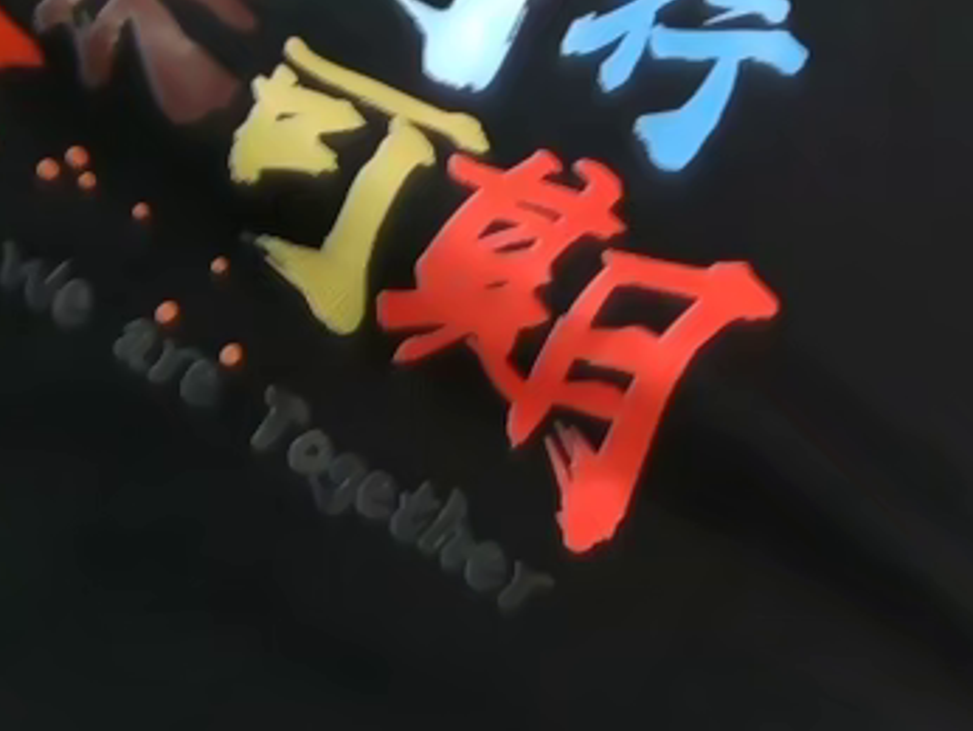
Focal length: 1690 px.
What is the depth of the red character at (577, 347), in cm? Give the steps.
True span ≈ 5.4 cm
Edges: (433, 242), (665, 412)
Apparent span = √((665 − 433)² + (412 − 242)²) = 288 px
Depth = focal length × true span ÷ apparent span = 1690 × 5.4 ÷ 288 = 31.7 cm
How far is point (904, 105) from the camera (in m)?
0.321
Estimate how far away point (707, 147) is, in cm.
32.6
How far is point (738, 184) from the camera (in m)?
0.324
